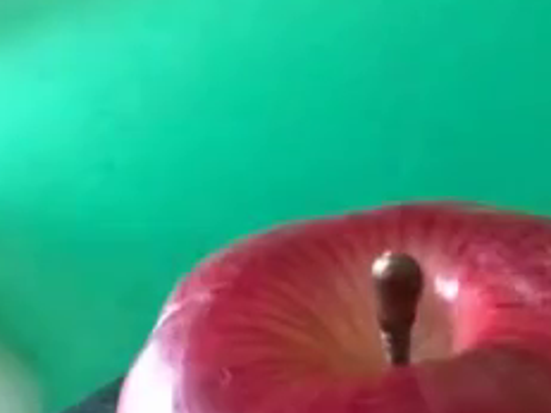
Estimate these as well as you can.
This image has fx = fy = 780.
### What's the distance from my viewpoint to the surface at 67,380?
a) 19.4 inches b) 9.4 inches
b

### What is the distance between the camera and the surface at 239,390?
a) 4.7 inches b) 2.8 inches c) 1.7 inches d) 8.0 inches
b

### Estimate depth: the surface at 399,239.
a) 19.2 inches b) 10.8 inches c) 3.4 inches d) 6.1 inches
c

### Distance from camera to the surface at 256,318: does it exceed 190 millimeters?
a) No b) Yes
a

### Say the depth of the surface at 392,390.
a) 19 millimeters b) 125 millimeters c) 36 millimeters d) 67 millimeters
d

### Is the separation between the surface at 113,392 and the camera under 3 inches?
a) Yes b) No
b

